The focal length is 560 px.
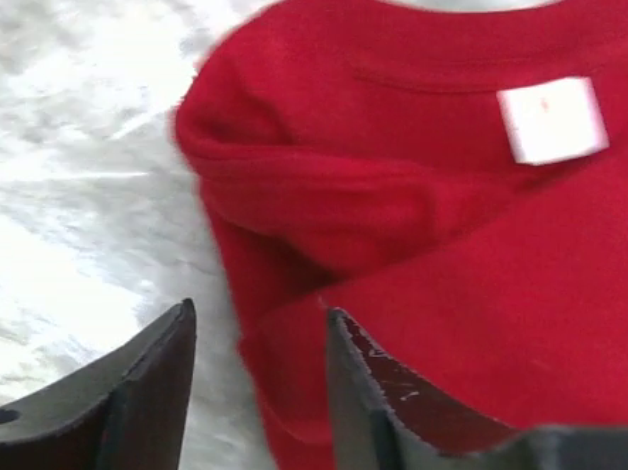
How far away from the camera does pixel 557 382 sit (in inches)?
7.03

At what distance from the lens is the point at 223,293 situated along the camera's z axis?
18.2 cm

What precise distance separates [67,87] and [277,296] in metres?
0.09

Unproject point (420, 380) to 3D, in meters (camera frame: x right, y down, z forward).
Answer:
(0.018, 0.025, 0.095)

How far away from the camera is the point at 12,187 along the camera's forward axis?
168mm

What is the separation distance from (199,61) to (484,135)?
0.314ft

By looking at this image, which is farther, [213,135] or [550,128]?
[550,128]

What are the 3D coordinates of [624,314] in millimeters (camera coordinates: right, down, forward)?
(100, 26, 183)

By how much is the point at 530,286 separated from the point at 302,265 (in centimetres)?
7.3

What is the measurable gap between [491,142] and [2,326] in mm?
171

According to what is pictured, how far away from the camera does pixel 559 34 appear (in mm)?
192

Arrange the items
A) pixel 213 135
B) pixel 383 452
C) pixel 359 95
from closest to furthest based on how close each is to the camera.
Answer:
pixel 383 452 → pixel 213 135 → pixel 359 95

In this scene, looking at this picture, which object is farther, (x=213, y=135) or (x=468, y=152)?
(x=468, y=152)

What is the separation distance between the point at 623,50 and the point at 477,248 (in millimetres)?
89

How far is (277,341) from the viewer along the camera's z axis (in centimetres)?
15.5

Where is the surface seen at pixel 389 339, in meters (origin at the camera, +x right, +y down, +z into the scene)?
(0.022, 0.031, 0.165)

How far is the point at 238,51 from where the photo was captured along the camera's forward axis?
163 millimetres

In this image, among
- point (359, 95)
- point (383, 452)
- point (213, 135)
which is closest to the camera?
point (383, 452)

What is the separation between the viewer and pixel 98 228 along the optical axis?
0.569ft

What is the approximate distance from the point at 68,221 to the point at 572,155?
16.6cm

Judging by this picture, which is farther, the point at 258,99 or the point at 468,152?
the point at 468,152

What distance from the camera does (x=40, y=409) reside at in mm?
75

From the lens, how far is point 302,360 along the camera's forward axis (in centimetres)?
15.7
